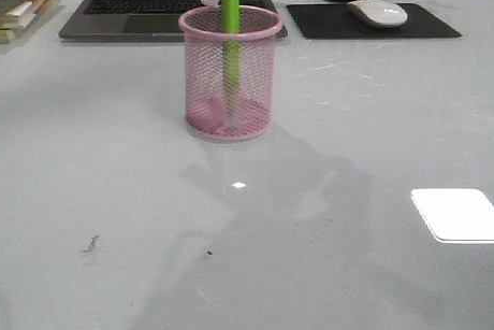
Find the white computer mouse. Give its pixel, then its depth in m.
(382, 13), 0.731 m
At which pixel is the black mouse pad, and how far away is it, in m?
(361, 18), 0.738 m
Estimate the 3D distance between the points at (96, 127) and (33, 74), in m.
0.156
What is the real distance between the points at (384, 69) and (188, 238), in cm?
36.9
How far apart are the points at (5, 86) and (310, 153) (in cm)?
33.7
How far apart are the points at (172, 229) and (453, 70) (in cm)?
41.7
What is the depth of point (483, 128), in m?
0.488
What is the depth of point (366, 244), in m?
0.346
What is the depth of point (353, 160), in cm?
43.8
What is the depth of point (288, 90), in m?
0.562
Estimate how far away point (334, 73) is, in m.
0.601
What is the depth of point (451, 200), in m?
0.387
